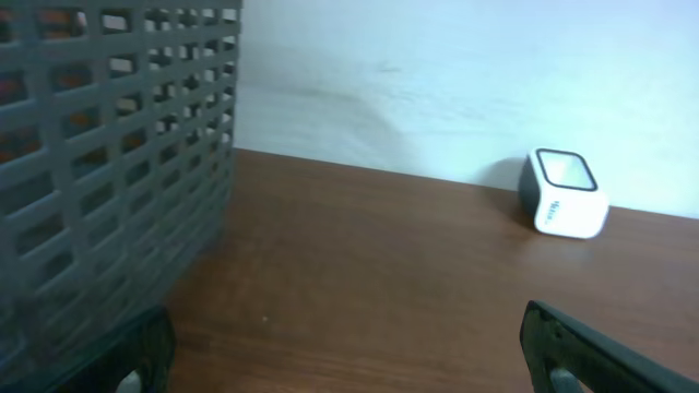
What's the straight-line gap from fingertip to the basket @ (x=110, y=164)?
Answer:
About 18.4 centimeters.
